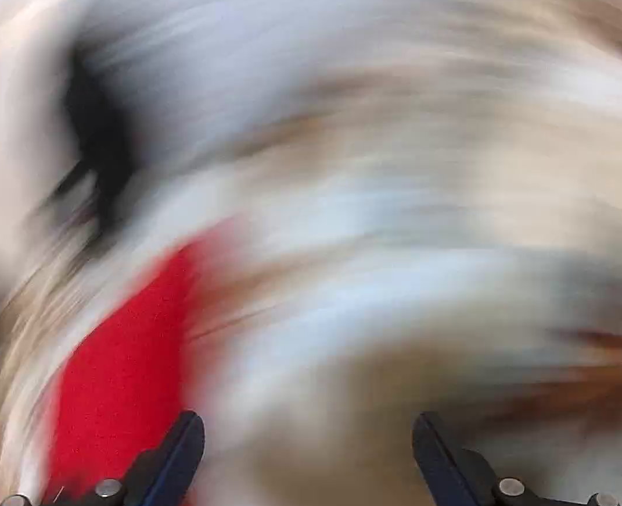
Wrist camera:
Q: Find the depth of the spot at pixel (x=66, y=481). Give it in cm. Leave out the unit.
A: 18.3
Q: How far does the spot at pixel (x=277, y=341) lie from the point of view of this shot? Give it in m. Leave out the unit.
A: 0.182
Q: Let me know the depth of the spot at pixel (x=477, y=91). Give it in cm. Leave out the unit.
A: 19.4
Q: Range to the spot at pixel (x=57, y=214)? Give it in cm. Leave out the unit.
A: 71.2
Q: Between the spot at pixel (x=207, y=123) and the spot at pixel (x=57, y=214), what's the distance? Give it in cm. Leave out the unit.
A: 62.7
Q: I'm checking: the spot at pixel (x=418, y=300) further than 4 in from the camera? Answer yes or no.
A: yes
